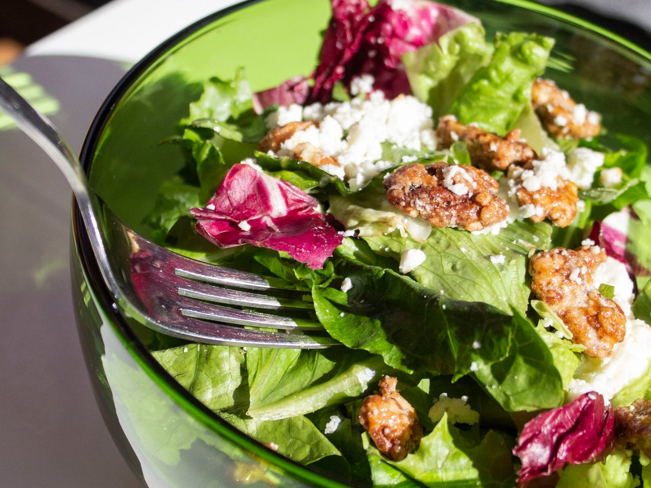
Quick check: the candied walnut at (446, 195) wider than 8mm? Yes or no?
Yes.
What depth would a depth sensor at the camera report for the candied walnut at (446, 195)?
Maybe 414mm.
Can you estimate how long the candied walnut at (446, 195) is?
37mm.
Can u tell how long the crumbled feta cheese at (361, 131) is
Around 50mm long.
Could you check which is nearer to the camera, the purple radicchio at (379, 41) or the fork tine at (245, 336)?
The fork tine.
